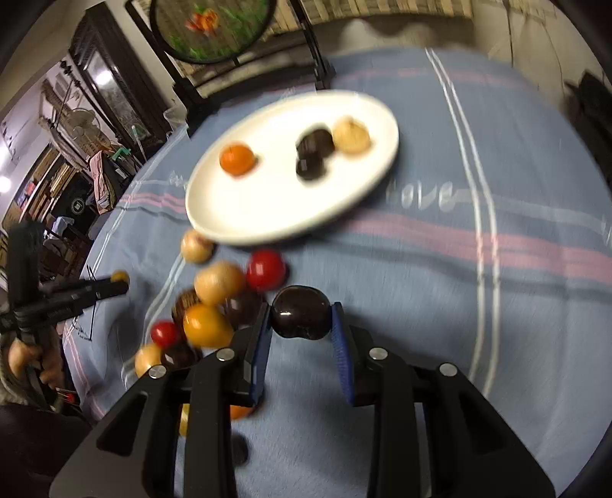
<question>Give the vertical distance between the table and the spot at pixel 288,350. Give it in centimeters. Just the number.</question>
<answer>0.0</answer>
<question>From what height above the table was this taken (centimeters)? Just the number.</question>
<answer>15.8</answer>
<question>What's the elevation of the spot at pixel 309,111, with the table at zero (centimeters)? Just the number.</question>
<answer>1.9</answer>
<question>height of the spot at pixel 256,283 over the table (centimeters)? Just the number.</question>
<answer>1.5</answer>
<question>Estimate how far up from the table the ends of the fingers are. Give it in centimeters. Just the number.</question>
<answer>3.7</answer>
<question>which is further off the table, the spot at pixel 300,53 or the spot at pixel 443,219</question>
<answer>spot at pixel 300,53</answer>
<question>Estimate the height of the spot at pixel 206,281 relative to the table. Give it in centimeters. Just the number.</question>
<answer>3.5</answer>
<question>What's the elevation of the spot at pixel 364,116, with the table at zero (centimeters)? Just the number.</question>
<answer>1.8</answer>
